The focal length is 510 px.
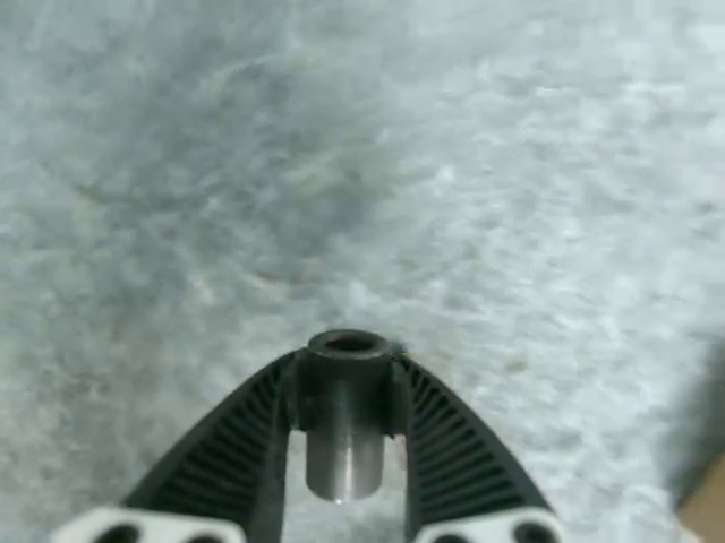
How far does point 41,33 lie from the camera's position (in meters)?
0.174

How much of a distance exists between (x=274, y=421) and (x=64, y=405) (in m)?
0.114

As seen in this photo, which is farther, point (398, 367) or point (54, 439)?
point (54, 439)

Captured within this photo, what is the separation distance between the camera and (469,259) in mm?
178

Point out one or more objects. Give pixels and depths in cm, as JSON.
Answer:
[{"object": "bolt", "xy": [344, 453], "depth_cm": 11.6}]

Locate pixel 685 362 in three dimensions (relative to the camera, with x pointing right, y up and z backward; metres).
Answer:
(0.109, -0.032, -0.180)

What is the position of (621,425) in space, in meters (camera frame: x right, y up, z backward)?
(0.085, -0.054, -0.179)

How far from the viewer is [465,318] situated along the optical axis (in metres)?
0.178

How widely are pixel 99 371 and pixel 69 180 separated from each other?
66mm

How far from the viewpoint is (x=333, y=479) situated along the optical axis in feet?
0.388

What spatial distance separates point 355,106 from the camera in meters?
0.177

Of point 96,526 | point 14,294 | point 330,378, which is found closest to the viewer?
point 96,526

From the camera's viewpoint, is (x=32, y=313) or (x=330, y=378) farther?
(x=32, y=313)

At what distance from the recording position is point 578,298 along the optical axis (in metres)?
0.179

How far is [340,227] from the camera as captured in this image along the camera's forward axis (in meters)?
0.177

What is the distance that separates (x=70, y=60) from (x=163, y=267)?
77mm

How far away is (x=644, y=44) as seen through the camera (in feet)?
0.588

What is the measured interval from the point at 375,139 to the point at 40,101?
115 millimetres
